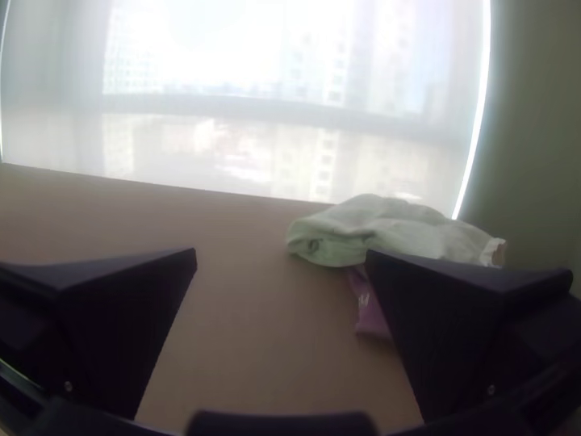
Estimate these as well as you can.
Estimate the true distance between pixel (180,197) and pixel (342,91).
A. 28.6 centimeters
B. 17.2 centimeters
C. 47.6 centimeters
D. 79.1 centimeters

C

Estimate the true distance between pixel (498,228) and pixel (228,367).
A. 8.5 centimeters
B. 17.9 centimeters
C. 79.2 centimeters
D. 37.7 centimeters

C

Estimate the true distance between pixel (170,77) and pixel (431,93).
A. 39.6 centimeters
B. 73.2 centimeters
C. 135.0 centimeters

B

